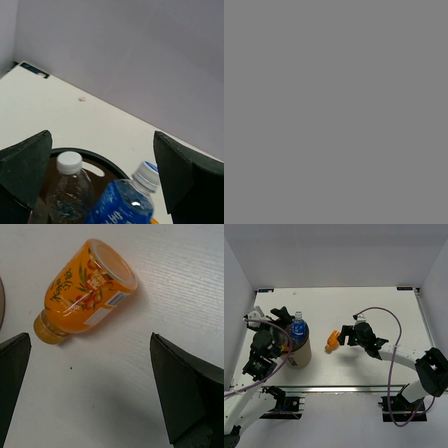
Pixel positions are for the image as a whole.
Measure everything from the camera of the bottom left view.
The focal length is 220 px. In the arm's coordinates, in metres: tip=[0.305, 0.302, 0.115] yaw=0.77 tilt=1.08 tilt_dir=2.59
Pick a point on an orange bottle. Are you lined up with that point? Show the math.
Orange bottle: at (85, 291)
Spot straight below the gripper: (132, 342)
Offset right in the picture ≈ -0.022 m
Offset up in the picture ≈ 0.042 m
Picture right, in the arm's axes = (cos(yaw), sin(yaw)) = (cos(0.77), sin(0.77)) = (0.718, 0.696)
Picture up, in the arm's axes = (-sin(yaw), cos(yaw)) = (-0.696, 0.718)
Move = offset right × picture right + offset up × picture up = -0.022 × (0.718, 0.696) + 0.042 × (-0.696, 0.718) = (-0.045, 0.015) m
Goal = tip + move = (0.305, 0.302) + (-0.045, 0.015) = (0.260, 0.317) m
Distance to move = √((-0.045)² + 0.015²) = 0.047 m
Lined up (within 0.02 m)? 0.047 ≥ 0.02, so no
